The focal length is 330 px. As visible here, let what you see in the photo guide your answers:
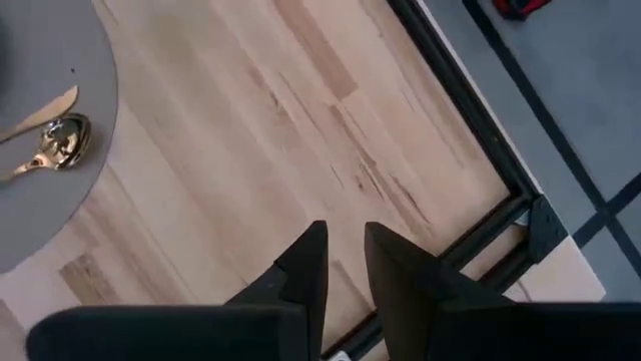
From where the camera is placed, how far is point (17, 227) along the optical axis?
0.958 ft

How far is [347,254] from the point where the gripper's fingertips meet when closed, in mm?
259

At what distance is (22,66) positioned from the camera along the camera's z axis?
304 millimetres

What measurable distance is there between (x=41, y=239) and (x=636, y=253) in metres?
2.135

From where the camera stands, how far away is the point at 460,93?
396 millimetres

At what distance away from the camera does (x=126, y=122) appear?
1.051ft

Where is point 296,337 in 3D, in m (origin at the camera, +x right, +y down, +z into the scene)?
(-0.003, 0.020, 0.042)

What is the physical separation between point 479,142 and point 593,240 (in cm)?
150.9

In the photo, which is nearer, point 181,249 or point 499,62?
point 181,249

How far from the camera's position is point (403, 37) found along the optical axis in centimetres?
39.9

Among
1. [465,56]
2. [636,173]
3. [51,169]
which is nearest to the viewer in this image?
[51,169]

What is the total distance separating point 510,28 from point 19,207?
1774 mm

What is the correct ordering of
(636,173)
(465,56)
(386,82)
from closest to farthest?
(386,82) → (465,56) → (636,173)

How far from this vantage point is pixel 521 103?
4.706 ft

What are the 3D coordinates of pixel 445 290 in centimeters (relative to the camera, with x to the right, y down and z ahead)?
(2.4, 2.1, 6.2)

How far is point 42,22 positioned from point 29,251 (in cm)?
21.7

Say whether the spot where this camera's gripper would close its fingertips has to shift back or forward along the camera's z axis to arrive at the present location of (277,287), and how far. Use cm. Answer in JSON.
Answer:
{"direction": "back", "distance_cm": 4.6}

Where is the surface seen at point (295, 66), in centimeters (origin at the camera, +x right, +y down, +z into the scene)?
(-2.6, -12.8, 36.6)

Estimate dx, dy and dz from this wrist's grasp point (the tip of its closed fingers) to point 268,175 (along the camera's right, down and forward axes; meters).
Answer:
(-0.064, -0.024, 0.238)

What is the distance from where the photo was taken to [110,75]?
1.052 ft

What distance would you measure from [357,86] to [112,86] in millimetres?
257

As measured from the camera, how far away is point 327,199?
14.16 inches

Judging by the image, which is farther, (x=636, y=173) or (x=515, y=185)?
(x=636, y=173)

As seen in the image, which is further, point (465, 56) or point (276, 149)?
point (465, 56)

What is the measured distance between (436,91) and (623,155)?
68.57 inches

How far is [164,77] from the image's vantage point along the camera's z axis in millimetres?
333

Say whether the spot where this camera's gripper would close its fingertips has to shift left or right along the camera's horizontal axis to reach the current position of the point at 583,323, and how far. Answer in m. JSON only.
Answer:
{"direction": "right", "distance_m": 0.018}
